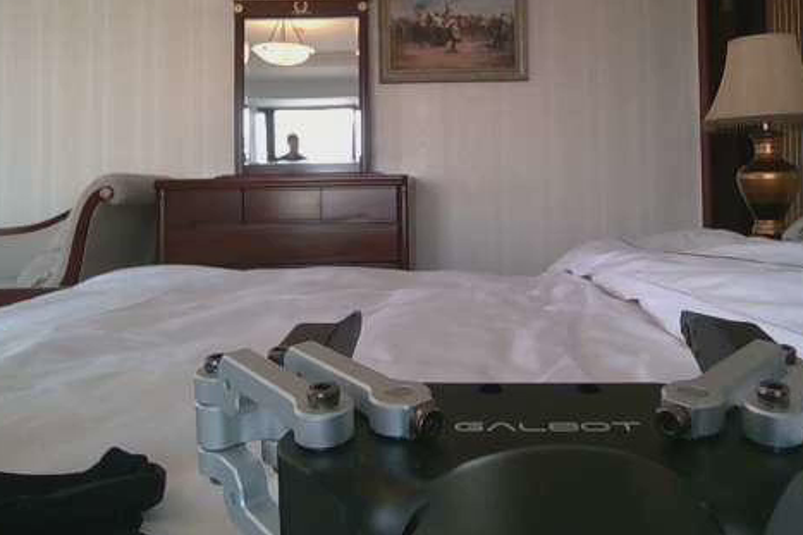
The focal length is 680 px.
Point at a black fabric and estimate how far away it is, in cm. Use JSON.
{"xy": [14, 525], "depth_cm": 36.7}
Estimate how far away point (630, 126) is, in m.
3.61
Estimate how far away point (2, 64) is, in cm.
341.8
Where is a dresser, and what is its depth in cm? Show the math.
Location: (313, 217)
Opposite edges: (159, 221), (408, 221)
Size in the image = 408 − 159 = 249 px
True size ≈ 111.6 cm
Depth = focal length × true size ÷ size in the image = 680 × 111.6 ÷ 249 = 304.8 cm
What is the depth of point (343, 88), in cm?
350.3
